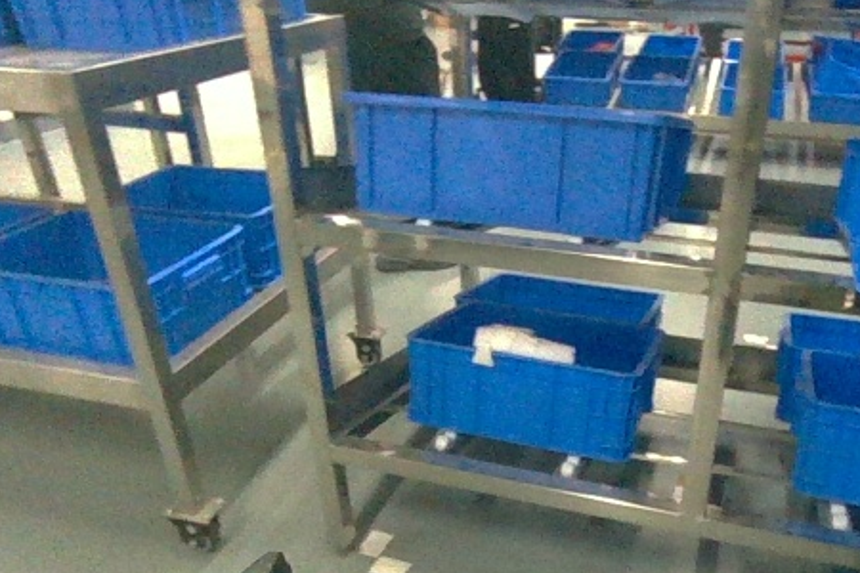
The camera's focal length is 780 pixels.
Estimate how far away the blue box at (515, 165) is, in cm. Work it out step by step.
Real size ~ 16.8 cm
Edges: (510, 227), (521, 103)
Apparent size = sqrt((521 - 510)**2 + (227 - 103)**2) = 124 px
Depth = focal length * real size / apparent size = 780 * 16.8 / 124 = 105.7 cm
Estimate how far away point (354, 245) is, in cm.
113.7
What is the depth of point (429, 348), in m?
1.347
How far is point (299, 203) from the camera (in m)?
1.144
